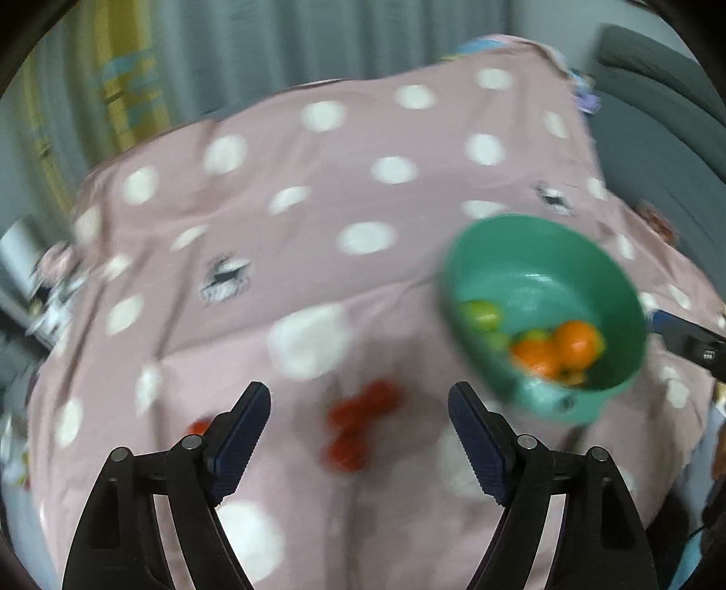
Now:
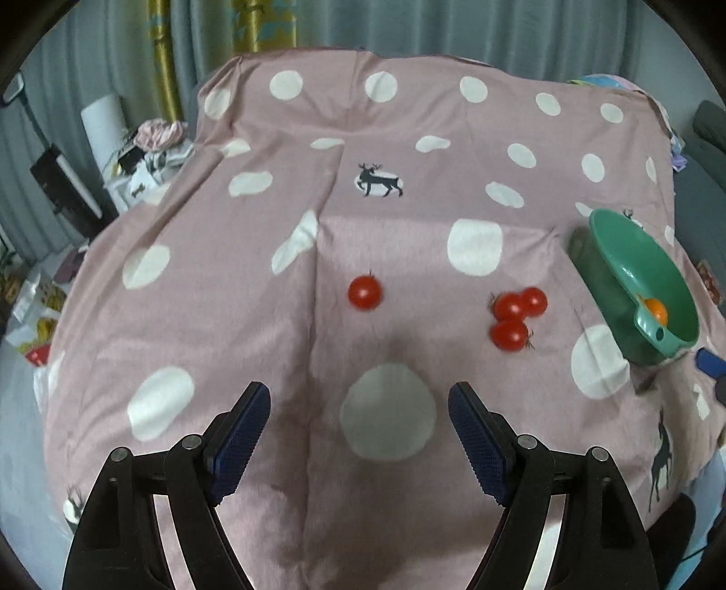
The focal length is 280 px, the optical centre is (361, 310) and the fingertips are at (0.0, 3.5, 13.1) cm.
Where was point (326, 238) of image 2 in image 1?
[169, 381]
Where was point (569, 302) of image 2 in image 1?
[433, 375]
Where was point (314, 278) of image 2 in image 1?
[159, 433]
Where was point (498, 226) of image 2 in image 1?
[339, 303]
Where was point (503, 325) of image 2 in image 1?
[341, 442]
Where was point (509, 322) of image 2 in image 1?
[347, 437]
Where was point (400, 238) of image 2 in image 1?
[232, 360]
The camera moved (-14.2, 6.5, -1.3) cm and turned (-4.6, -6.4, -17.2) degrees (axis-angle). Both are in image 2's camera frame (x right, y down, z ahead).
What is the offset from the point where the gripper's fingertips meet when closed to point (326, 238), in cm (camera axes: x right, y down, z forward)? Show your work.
Match in image 1: (169, 381)
Lens distortion: too large to triangulate
Depth by eye ≈ 25.5 cm
Right of the camera = (x - centre x) * depth / focal length = (326 - 361) * 25.5 / 280 = -3.2 cm
Down from the camera = (y - centre y) * depth / focal length = (238 - 310) * 25.5 / 280 = -6.6 cm
From the fingertips = (right, down, depth) - fingertips = (-3.2, -6.6, 25.5) - (0.0, 3.5, 13.1) = (-3.2, -10.1, 12.4) cm
Between the fingers? no
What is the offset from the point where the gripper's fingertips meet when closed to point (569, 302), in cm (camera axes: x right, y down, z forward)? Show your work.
Match in image 1: (433, 375)
Lens distortion: too large to triangulate
Depth by eye ≈ 22.2 cm
Right of the camera ≈ 20.7 cm
Down from the camera ≈ -0.8 cm
From the fingertips = (right, down, depth) - fingertips = (20.7, -0.8, 22.2) - (0.0, 3.5, 13.1) = (20.7, -4.3, 9.1) cm
Between the fingers? no
